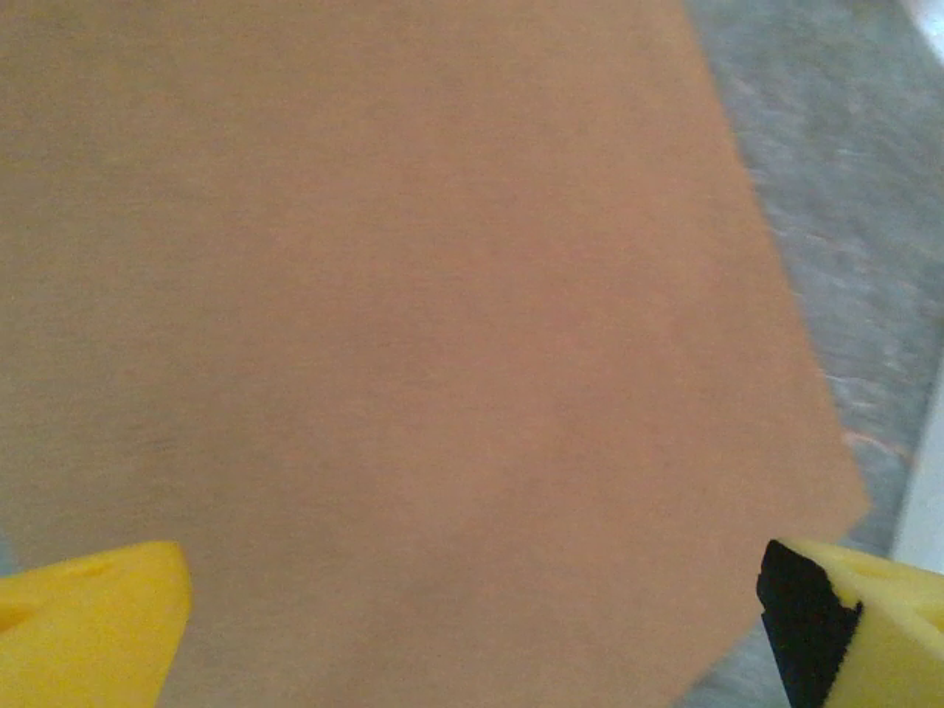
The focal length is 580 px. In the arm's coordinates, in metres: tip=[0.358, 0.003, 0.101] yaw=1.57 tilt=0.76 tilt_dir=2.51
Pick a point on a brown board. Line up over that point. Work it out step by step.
Brown board: at (398, 310)
Going straight down, the gripper lands at: (330, 511)
Gap right in the image ≈ 0.021 m
Gap up in the image ≈ 0.062 m
Image right, in the arm's axes = (cos(yaw), sin(yaw)) = (cos(1.57), sin(1.57)) = (0.001, 1.000)
Image up, in the arm's axes = (-sin(yaw), cos(yaw)) = (-1.000, 0.001)
Move = gap right × image right + gap up × image up = 0.021 × (0.001, 1.000) + 0.062 × (-1.000, 0.001) = (-0.062, 0.021) m
Target = tip + move = (0.358, 0.003) + (-0.062, 0.021) = (0.296, 0.024) m
Distance to move = √((-0.062)² + 0.021²) = 0.065 m
Lined up before the move (within 0.02 m)? 0.065 ≥ 0.02, so no
